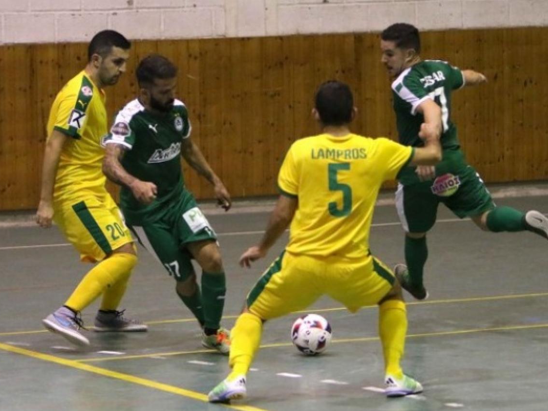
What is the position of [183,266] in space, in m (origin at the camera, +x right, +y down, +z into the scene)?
(-0.58, 0.39, 16.18)

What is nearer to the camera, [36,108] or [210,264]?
[210,264]

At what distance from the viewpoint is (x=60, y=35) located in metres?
31.5

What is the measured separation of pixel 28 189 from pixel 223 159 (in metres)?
2.91

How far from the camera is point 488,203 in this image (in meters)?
17.9

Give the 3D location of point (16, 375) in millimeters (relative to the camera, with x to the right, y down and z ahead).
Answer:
(-1512, 998, 14864)

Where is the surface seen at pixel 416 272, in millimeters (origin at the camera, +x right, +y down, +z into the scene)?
(1038, 489, 18506)

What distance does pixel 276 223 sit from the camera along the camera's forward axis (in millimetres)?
12727

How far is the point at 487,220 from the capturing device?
58.6 ft

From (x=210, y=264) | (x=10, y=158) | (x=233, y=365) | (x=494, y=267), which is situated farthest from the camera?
(x=10, y=158)

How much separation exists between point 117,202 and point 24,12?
9.20ft

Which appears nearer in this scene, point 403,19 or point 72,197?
point 72,197

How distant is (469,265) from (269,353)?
295 inches

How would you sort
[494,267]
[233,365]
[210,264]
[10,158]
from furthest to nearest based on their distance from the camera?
[10,158]
[494,267]
[210,264]
[233,365]

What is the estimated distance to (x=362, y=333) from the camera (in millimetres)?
17176

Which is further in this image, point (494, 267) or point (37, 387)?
point (494, 267)

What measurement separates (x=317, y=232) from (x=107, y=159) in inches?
118

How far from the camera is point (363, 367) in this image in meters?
14.9

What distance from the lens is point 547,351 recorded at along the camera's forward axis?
15.6 metres

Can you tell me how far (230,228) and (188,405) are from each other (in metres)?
17.2

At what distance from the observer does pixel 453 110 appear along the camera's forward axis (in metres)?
34.7

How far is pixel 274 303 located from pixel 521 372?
2.13m

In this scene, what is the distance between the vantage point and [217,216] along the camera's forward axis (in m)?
32.7
